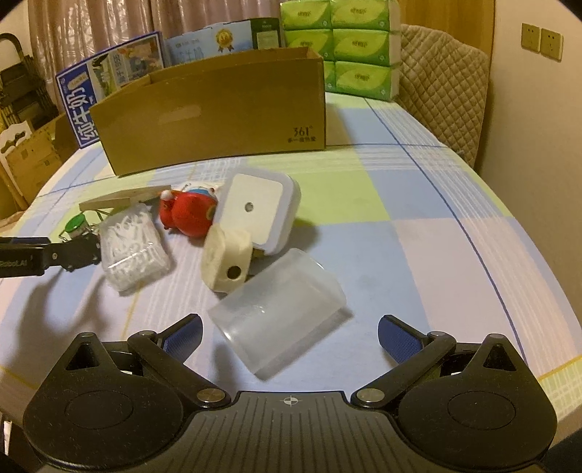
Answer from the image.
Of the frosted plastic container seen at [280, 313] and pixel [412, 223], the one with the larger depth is pixel [412, 223].
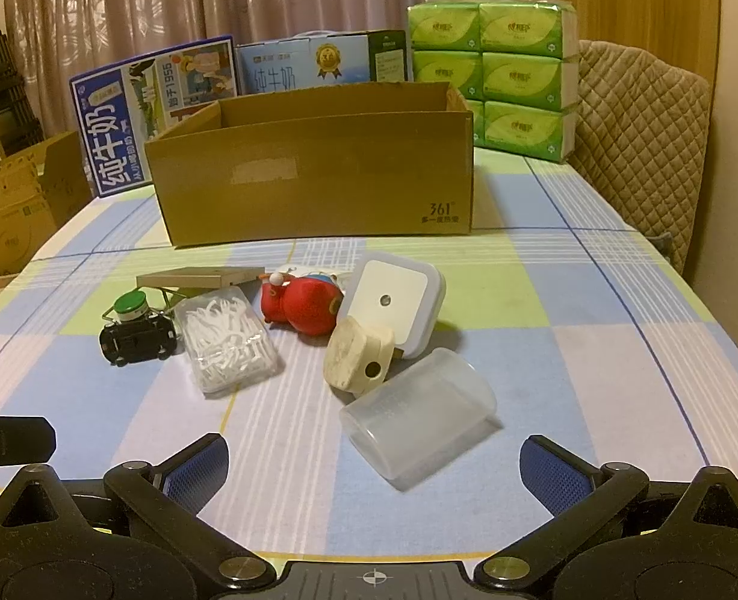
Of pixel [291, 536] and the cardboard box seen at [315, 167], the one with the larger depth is the cardboard box seen at [315, 167].
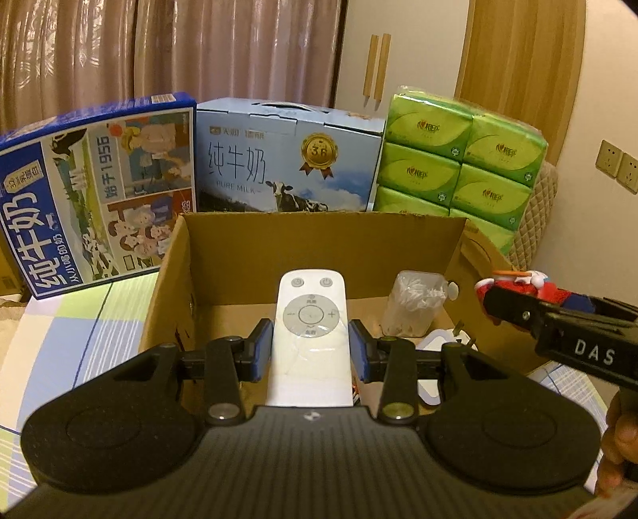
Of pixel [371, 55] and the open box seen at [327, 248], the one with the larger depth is pixel [371, 55].
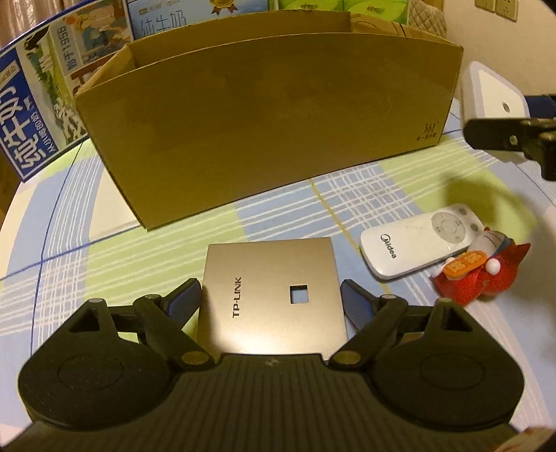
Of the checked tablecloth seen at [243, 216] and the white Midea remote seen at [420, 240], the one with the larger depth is the checked tablecloth.
